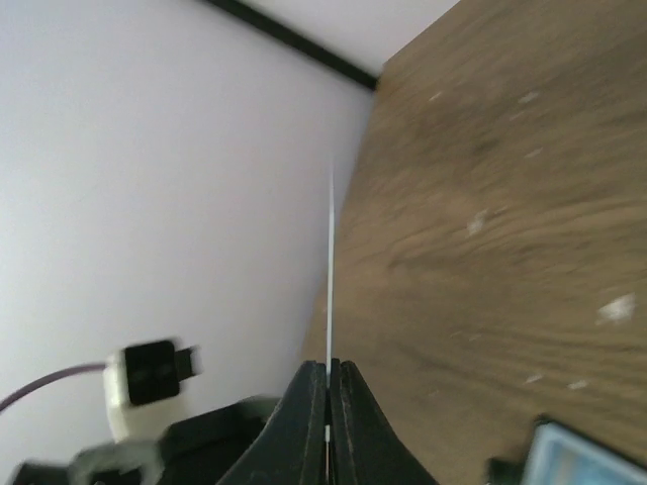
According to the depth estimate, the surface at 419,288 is 45.7 cm from the camera.
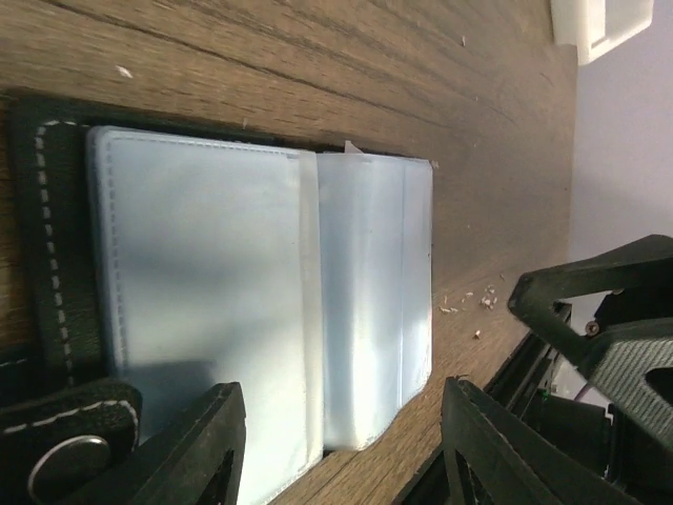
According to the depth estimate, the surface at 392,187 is 14.8 cm from the camera.
